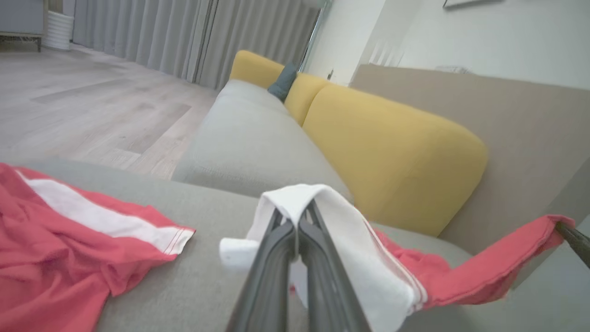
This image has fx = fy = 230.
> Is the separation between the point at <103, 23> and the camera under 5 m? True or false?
true
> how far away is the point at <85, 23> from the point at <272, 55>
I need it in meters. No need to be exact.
Approximately 2.5 m.
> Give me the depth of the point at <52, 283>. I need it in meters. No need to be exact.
About 0.2 m from the camera.
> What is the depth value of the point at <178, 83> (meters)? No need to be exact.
It's about 2.9 m away.
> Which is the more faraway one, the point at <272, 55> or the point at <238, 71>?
The point at <272, 55> is deeper.
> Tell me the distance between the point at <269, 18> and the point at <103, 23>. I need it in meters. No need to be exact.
Approximately 2.2 m.
